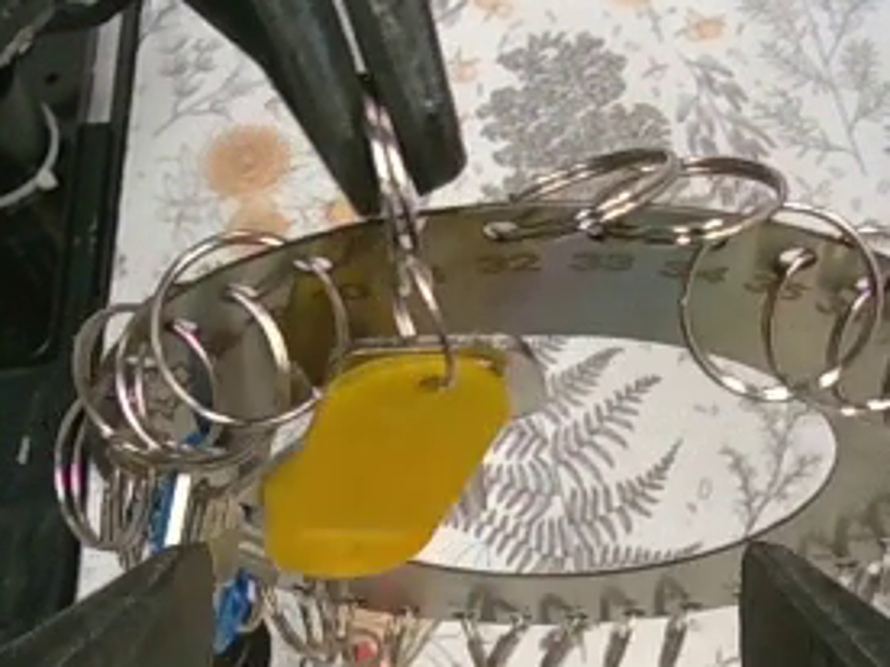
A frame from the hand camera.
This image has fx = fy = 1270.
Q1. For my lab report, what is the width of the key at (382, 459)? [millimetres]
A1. That'd be about 19mm.

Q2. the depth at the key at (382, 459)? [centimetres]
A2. 14.7cm, roughly.

